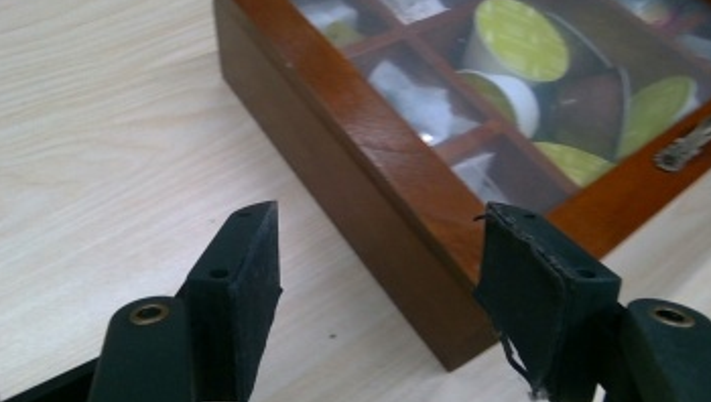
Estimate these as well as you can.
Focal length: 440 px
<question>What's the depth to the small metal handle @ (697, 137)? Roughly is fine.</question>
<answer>Roughly 0.18 metres</answer>
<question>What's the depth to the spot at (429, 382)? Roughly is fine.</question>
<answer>Roughly 0.17 metres</answer>
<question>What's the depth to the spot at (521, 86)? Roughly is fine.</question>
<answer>Roughly 0.21 metres</answer>
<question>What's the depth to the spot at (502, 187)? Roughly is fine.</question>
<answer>Roughly 0.17 metres</answer>
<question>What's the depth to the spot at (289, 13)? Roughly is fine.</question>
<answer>Roughly 0.20 metres</answer>
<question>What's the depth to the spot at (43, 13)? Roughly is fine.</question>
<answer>Roughly 0.26 metres</answer>
